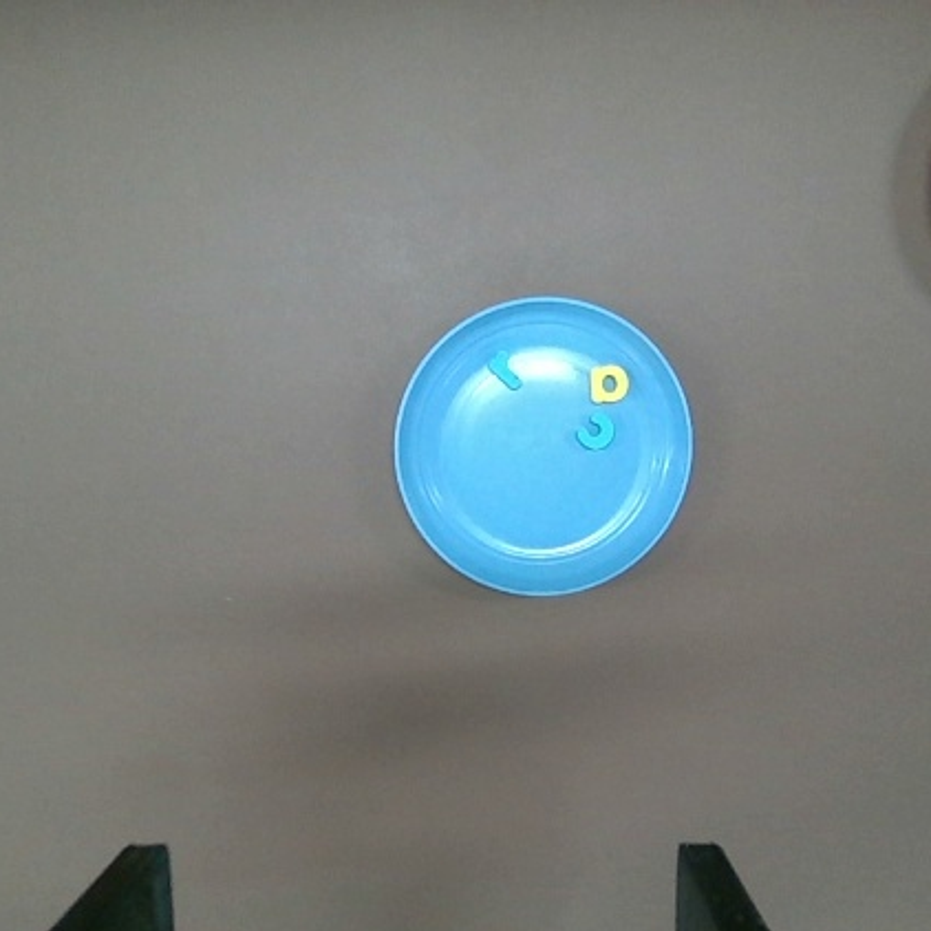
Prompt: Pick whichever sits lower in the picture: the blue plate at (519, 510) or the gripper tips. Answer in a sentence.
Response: In the picture, the gripper tips appear lower than the blue plate at (519, 510).

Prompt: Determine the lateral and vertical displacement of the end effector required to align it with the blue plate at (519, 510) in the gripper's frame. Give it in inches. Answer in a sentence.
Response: For a straight-on approach to the blue plate at (519, 510), shift the end effector 1.4 inches right and 1.7 inches up.

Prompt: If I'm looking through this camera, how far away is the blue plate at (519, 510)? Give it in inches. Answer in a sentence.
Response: As far as I can tell, the blue plate at (519, 510) is 23.2 inches from the camera.

